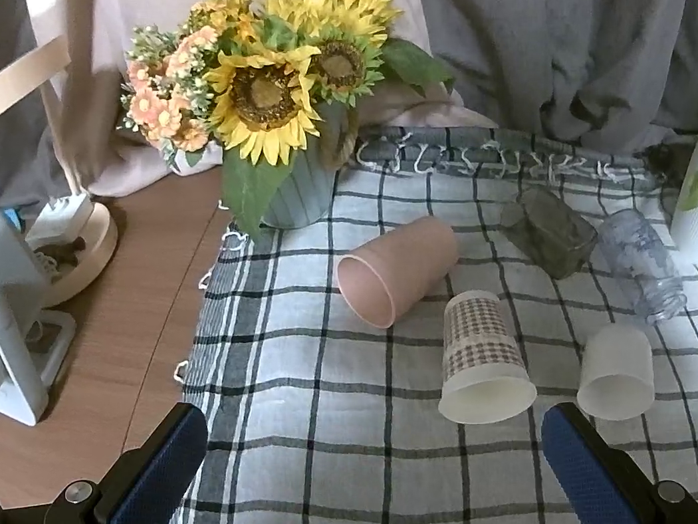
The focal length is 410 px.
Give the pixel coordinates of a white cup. (617, 372)
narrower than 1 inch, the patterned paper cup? no
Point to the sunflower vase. (278, 105)
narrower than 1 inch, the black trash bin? This photo doesn't show any black trash bin.
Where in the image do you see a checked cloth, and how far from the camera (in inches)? (381, 502), 11.0 inches
